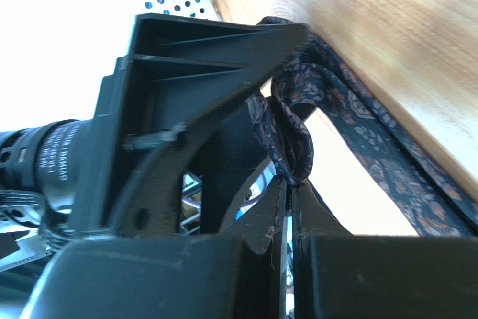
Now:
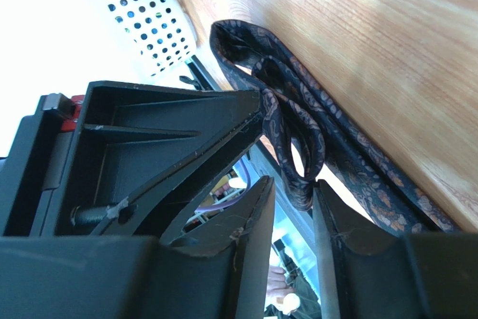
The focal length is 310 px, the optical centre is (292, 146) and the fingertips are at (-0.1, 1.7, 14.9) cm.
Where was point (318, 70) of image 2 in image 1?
[372, 79]
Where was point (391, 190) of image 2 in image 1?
[445, 203]
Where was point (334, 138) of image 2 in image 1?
[385, 147]
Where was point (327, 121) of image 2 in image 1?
[378, 129]
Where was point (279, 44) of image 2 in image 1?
[327, 49]
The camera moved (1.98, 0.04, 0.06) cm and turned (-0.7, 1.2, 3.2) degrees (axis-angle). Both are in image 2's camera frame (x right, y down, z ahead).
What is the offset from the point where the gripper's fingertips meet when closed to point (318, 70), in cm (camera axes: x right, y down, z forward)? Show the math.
In image 1: (372, 79)
Lens distortion: small
Corrected for the turn = (372, 79) rotated by (0.7, -1.2, -3.2) degrees = (361, 71)
Parallax in x = 361 - 318 = 43 px
Pixels from centre = 361 - 292 = 69 px
Depth = (focal length × move right - pixels from centre × move ahead) / parallax = (310 × 1.98 - 69 × 0.06) / 43 = (613.8 - 4.14) / 43 = 609.66 / 43 = 14.2 cm
Right of the camera = (x - centre x) × depth / focal length = (318 - 292) × 14.2 / 310 = 1.2 cm
Down from the camera = (y - centre y) × depth / focal length = (70 - 146) × 14.2 / 310 = -3.5 cm
From the fingertips = (right, down, depth) - fingertips = (1.2, -3.5, 14.2) - (-0.1, 1.7, 14.9) = (1.3, -5.2, -0.7) cm
Between the fingers? no
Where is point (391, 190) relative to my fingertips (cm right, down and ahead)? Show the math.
In image 1: (445, 203)
Lens distortion: small
Corrected for the turn = (445, 203) rotated by (0.7, -1.2, -3.2) degrees = (440, 190)
Parallax in x = 440 - 391 = 49 px
Pixels from centre = 440 - 292 = 148 px
Depth = (focal length × move right - pixels from centre × move ahead) / parallax = (310 × 1.98 - 148 × 0.06) / 49 = (613.8 - 8.88) / 49 = 604.92 / 49 = 12.3 cm
Right of the camera = (x - centre x) × depth / focal length = (391 - 292) × 12.3 / 310 = 3.9 cm
Down from the camera = (y - centre y) × depth / focal length = (190 - 146) × 12.3 / 310 = 1.7 cm
From the fingertips = (right, down, depth) - fingertips = (3.9, 1.7, 12.3) - (-0.1, 1.7, 14.9) = (4.0, 0.0, -2.6) cm
Between the fingers? no
